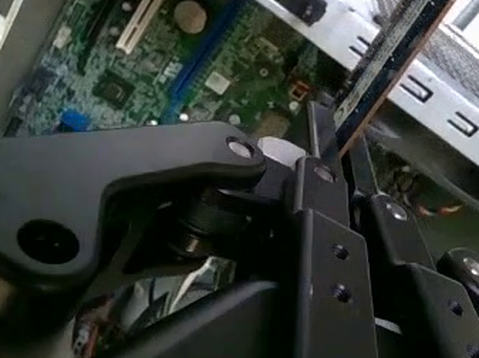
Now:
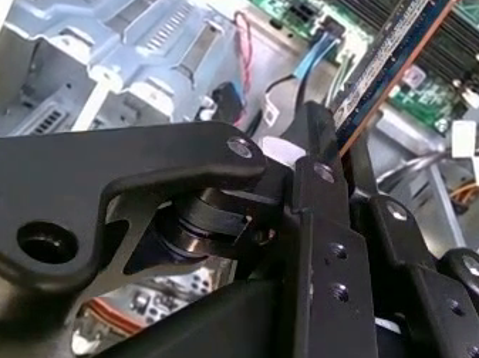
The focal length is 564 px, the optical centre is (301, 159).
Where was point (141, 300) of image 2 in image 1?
out of view
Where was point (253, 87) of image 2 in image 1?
hidden
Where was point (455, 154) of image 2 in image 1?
hidden
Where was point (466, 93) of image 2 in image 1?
hidden
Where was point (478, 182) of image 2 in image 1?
hidden
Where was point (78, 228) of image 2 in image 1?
on the gripper
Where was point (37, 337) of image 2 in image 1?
on the gripper
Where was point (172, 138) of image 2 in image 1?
on the gripper
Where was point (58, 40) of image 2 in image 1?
out of view
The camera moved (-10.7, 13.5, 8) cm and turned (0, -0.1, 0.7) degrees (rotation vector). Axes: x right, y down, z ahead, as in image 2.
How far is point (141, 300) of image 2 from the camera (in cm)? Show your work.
Same point in image 1: out of view, so can't triangulate
Depth: about 30.9 cm
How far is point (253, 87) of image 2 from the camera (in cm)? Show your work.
Same point in image 1: hidden, so can't triangulate
Depth: about 37.1 cm
